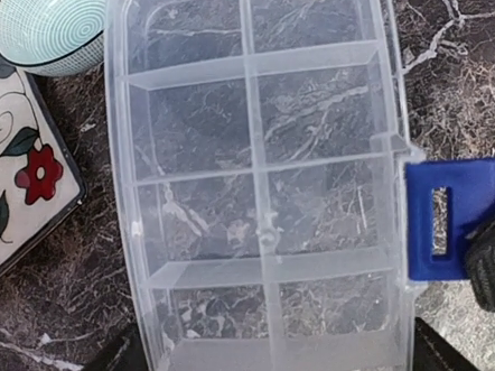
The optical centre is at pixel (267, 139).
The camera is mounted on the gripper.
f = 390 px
1. Please provide the x, y, z coordinates, in centimetres, of the floral tile in a frame centered at the closed fingertips of the gripper and aligned with the camera (x right, y down, z forward).
(-17.8, -2.5, 12.4)
2. State the position of the blue latch relative to the fingertips of the gripper as x, y, z values in centimetres, with the camera axes being x right, y down, z forward.
(3.5, -4.6, -2.8)
